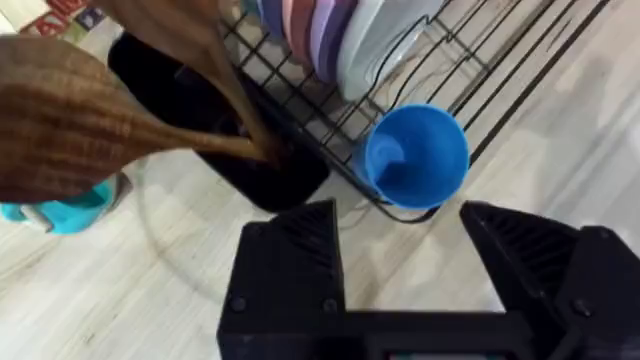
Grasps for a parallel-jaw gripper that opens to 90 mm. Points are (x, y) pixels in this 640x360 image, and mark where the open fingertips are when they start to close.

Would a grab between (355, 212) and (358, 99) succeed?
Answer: No

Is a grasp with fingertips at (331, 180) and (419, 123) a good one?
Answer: No

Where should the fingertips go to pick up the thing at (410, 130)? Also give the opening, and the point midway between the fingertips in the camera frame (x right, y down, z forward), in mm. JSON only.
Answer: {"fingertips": [[366, 117], [374, 205]], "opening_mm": 90, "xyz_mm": [55, -23, 372]}

